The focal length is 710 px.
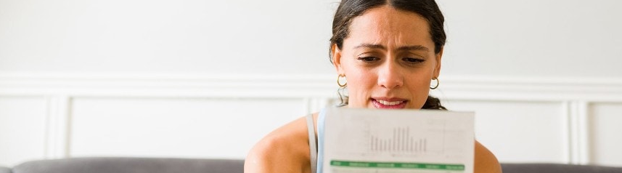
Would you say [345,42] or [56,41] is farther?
[56,41]

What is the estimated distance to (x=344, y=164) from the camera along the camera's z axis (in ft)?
3.34

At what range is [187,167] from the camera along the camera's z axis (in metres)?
2.20

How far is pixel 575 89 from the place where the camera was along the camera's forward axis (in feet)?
7.72

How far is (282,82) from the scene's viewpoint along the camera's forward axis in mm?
2488

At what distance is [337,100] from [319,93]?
7 cm

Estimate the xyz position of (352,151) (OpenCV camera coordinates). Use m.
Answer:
(0.06, 0.09, 1.02)

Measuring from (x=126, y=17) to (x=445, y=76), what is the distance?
3.85 ft

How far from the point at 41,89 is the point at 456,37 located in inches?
59.2

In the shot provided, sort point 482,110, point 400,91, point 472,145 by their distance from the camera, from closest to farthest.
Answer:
point 472,145
point 400,91
point 482,110

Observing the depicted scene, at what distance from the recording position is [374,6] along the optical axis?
4.47 ft

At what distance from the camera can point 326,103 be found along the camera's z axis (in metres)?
2.47

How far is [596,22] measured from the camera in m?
2.39

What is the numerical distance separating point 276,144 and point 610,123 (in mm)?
1453

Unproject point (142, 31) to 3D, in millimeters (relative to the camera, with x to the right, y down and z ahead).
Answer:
(-606, -198, 2612)

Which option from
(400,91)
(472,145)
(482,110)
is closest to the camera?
(472,145)

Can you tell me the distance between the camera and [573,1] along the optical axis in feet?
7.91

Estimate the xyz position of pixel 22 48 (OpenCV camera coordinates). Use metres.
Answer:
(-1.05, -0.14, 2.67)

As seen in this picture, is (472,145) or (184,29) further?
(184,29)

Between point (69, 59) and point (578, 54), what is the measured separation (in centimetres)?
181

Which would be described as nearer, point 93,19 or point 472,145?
point 472,145

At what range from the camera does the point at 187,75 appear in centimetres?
254

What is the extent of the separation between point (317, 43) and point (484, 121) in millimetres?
646
